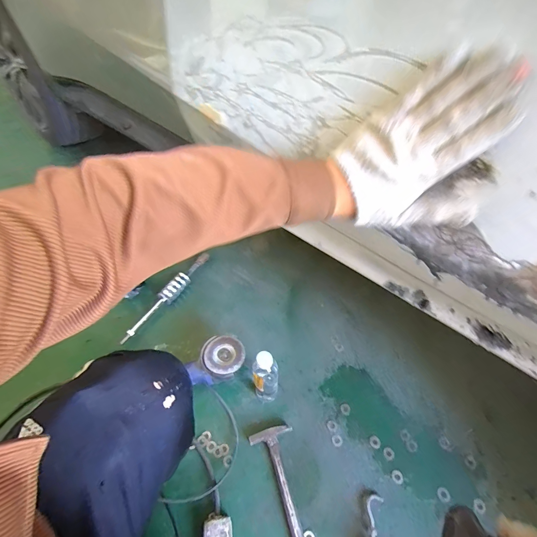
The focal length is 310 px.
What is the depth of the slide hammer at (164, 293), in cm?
94.9
